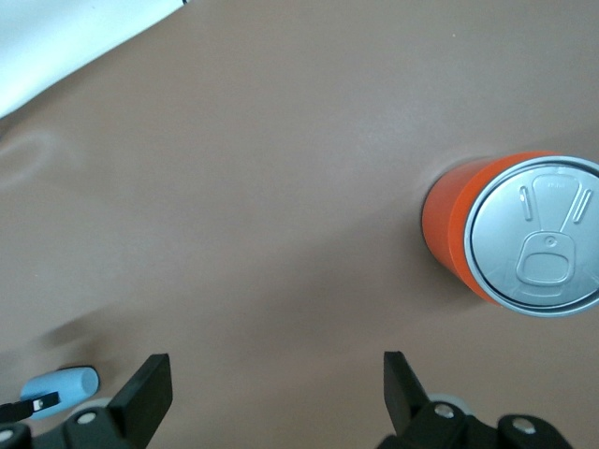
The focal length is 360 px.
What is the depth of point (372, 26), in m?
0.547
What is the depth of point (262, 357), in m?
0.644
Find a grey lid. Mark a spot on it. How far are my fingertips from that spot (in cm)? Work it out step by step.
Where the fingertips would meet: pixel (277, 357), depth: about 16.4 cm
Grey lid: pixel (531, 238), depth: about 36.6 cm
Ahead = object depth - fingertip depth = 36.6 - 16.4 = 20.2 cm
Right of the fingertips: about 24.5 cm
Down from the fingertips: about -4.6 cm
Straight-line distance = sqrt(ahead^2 + right^2 + down^2) = sqrt(20.2^2 + 24.5^2 + (-4.6)^2) = 32.1 cm
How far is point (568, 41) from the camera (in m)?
0.508
